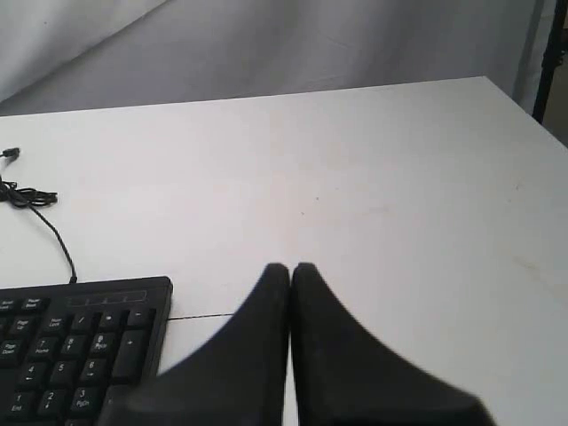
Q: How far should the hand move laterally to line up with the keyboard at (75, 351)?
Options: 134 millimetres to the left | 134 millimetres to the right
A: 134 millimetres to the left
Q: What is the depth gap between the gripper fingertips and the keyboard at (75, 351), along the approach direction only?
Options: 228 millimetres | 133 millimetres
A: 133 millimetres
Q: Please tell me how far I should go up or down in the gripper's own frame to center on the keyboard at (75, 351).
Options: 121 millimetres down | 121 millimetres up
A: 121 millimetres down
